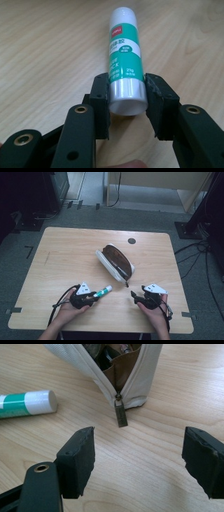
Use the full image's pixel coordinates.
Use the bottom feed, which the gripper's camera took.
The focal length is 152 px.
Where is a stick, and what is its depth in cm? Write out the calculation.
Pixel: (17, 404)
Edge pixels: (16, 393), (18, 416)
Span in pixels = sqrt((18 - 16)**2 + (416 - 393)**2) = 23 px
Real span ~ 2.5 cm
Distance from the camera = focal length * real span / span in pixels = 152 * 2.5 / 23 = 16.5 cm
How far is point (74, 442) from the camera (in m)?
0.077
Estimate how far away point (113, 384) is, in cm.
14.4
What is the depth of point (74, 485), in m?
0.069
